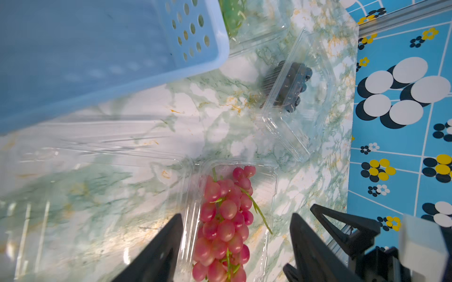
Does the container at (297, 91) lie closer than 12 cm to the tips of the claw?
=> No
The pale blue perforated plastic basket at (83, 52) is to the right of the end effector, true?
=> No
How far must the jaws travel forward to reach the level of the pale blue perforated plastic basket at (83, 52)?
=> 9.2 cm
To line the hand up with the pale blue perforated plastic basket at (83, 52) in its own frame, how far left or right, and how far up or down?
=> Left: 13.3 cm, up: 8.4 cm
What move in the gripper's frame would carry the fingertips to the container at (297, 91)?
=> Right: 10.0 cm, up: 2.9 cm, forward: 18.8 cm
